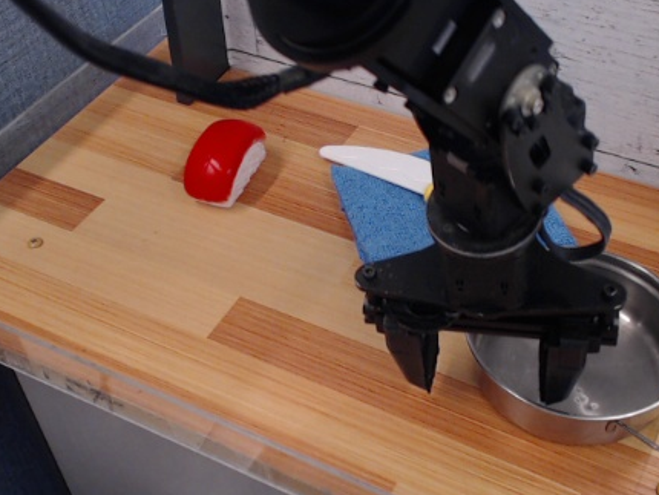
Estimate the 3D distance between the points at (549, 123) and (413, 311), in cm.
12.3
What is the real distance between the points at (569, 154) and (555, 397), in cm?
13.3
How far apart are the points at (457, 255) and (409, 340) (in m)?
0.069
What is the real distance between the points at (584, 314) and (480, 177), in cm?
9.6
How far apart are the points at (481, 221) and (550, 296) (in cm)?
6.1
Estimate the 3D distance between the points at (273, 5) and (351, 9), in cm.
2.1
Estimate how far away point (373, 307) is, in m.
0.378
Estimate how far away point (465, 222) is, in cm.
31.3
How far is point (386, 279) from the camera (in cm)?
36.3
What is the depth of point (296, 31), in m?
0.198
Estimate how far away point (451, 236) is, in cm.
31.5
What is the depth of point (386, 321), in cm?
36.9
